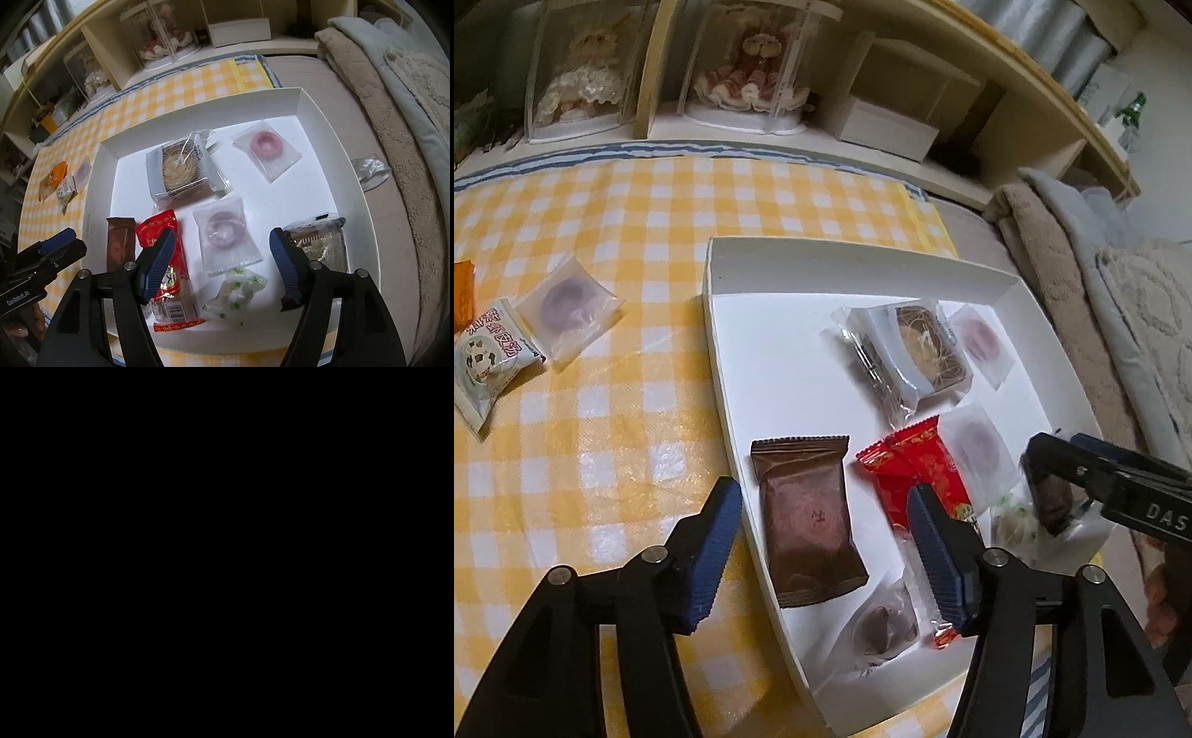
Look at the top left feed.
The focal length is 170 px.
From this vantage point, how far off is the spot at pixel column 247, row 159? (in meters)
0.208 meters
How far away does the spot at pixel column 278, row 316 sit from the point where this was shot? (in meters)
0.131 meters
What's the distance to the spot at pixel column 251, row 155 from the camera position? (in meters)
0.209 meters
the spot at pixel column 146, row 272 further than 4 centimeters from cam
Yep
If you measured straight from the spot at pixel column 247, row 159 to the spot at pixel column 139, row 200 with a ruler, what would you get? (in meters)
0.151 meters
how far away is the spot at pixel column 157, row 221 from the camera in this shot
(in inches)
6.8 inches
